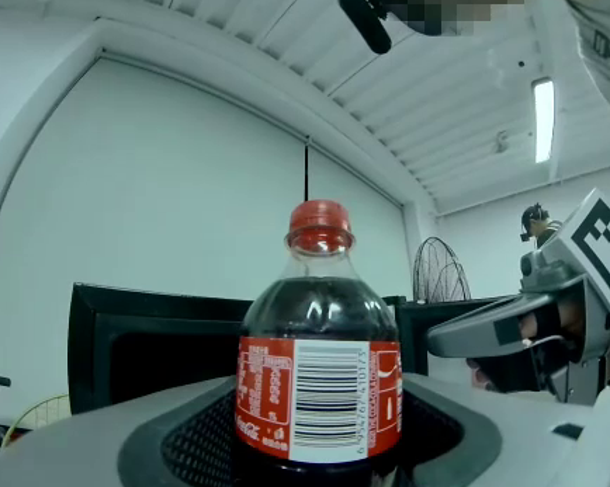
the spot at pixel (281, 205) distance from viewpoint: 142 cm
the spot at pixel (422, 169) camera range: 246 cm
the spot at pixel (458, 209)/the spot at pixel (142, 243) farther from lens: the spot at pixel (458, 209)
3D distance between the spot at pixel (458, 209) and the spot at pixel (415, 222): 97 cm
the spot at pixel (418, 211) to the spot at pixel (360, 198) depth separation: 55 cm
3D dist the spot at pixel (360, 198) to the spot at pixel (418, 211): 109 cm
